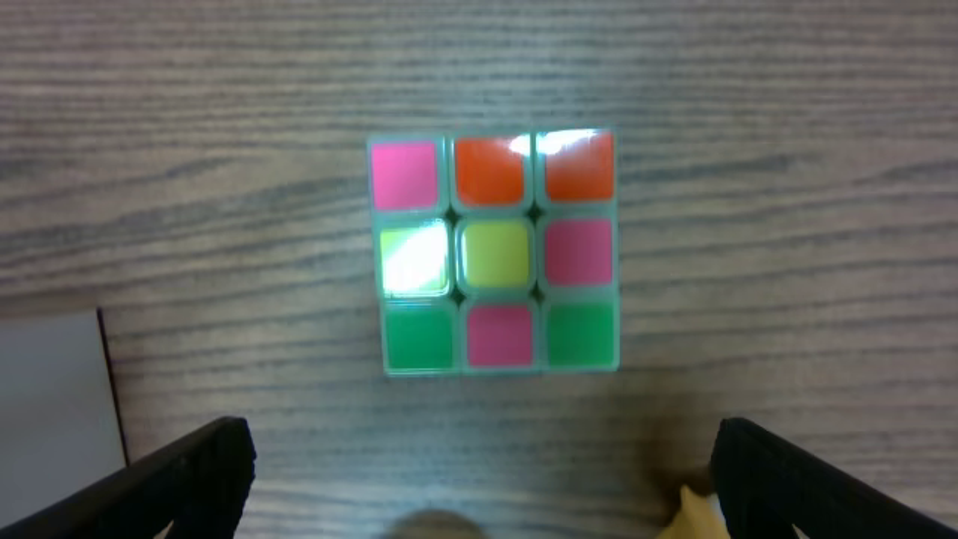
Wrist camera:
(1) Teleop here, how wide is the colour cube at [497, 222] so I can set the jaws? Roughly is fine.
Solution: Roughly 5 centimeters.
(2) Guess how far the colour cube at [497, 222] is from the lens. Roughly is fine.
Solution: Roughly 11 centimeters.
